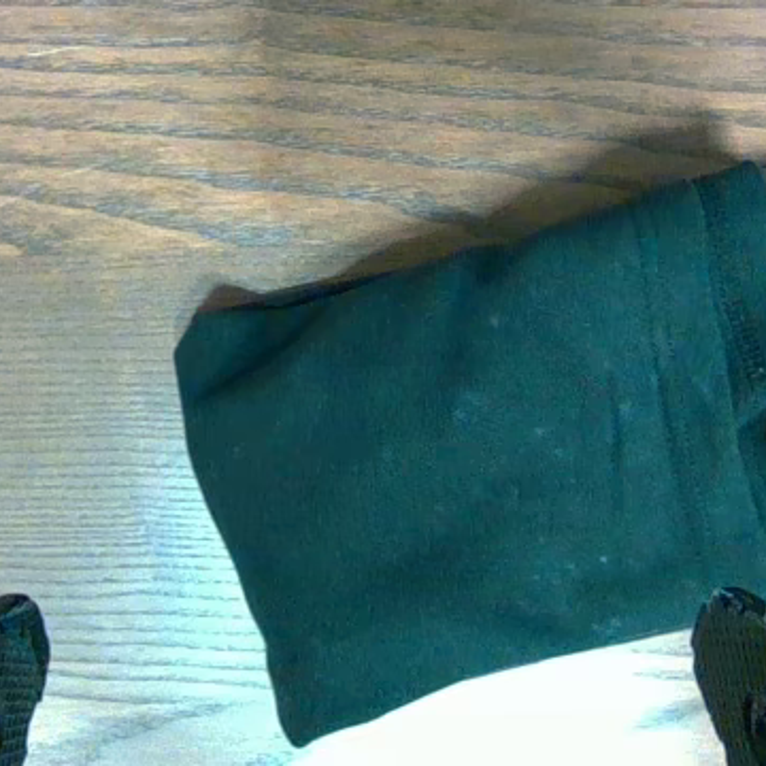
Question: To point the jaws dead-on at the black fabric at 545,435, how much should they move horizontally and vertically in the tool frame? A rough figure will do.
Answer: 6 cm right, then 4 cm down

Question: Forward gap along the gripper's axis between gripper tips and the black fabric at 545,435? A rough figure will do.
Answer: 12 cm

